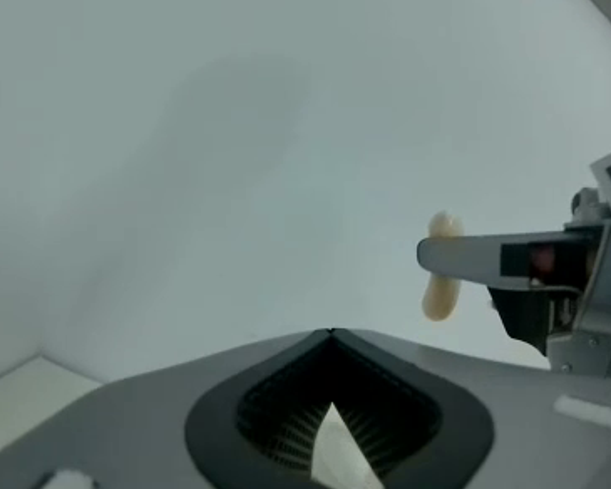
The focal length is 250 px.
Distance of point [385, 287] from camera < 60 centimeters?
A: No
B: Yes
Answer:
B
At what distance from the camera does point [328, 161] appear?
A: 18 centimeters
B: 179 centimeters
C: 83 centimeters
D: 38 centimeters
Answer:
D
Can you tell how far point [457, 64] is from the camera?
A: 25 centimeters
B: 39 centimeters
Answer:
B
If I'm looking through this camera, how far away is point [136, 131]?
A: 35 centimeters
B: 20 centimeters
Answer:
A
